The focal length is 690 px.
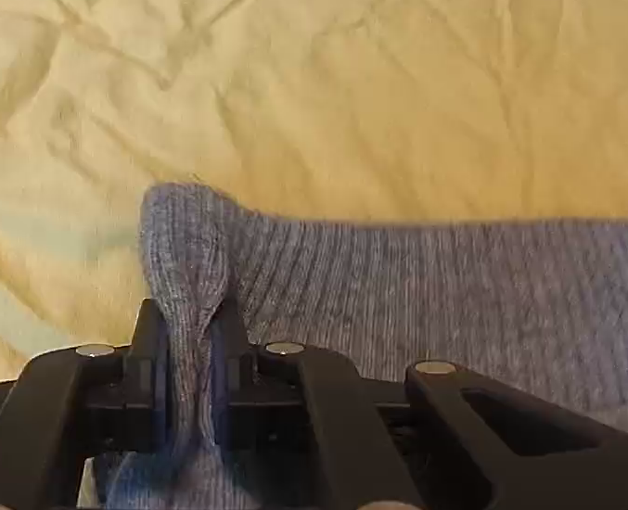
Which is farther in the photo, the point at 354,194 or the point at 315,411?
the point at 354,194

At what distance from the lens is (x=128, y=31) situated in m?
0.24

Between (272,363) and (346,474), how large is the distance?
0.117 feet

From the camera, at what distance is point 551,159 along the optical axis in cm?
23.1

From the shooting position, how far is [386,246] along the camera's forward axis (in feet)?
0.57

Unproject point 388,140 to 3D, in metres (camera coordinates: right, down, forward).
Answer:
(0.025, -0.037, 0.226)

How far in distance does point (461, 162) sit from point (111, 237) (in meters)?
0.11

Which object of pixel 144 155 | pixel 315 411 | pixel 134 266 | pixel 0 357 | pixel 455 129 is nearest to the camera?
pixel 315 411

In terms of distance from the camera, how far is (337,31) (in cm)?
26.3

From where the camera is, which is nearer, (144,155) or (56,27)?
(144,155)

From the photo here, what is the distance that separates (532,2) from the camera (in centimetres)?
29.9

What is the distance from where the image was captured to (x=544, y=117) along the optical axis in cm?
24.6

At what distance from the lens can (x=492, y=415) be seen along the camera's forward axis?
0.300 feet

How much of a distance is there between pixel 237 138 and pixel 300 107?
2.8cm

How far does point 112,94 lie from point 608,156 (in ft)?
0.58

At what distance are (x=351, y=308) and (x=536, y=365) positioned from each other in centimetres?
4.7

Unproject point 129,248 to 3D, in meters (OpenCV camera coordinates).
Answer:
(-0.049, -0.001, 0.182)

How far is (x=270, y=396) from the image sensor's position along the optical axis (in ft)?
0.33

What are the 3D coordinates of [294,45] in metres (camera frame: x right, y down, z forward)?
(-0.006, -0.078, 0.253)

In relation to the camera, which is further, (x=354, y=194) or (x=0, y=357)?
(x=354, y=194)

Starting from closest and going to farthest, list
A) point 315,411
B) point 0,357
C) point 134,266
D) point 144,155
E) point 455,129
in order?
point 315,411
point 0,357
point 134,266
point 144,155
point 455,129

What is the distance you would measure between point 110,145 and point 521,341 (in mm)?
132

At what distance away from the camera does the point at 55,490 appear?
68 mm
